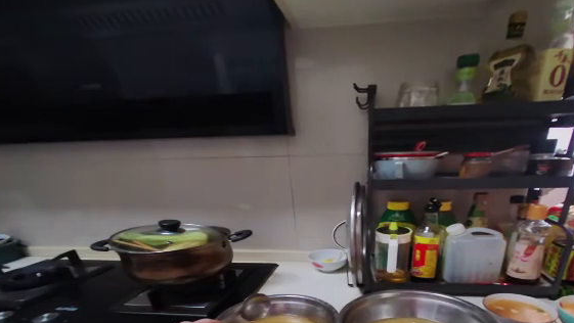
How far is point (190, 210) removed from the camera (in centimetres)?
118.7

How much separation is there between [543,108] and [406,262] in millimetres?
516

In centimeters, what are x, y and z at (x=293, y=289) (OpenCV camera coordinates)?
(0.9, 40.9, 71.0)

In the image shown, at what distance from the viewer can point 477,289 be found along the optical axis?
21.67 inches

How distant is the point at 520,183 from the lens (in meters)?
0.624

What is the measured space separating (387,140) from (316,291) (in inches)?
19.26

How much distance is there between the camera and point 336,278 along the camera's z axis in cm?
75.1

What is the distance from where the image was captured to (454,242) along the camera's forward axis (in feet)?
2.025

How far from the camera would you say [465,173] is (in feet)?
2.081

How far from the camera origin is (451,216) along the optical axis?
0.709 metres

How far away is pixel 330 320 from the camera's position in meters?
0.453

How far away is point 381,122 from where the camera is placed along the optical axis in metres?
0.690

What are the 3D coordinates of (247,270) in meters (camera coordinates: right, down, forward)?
(-0.114, 0.383, 0.809)

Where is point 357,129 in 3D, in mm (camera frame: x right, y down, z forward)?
(180, -100, 862)
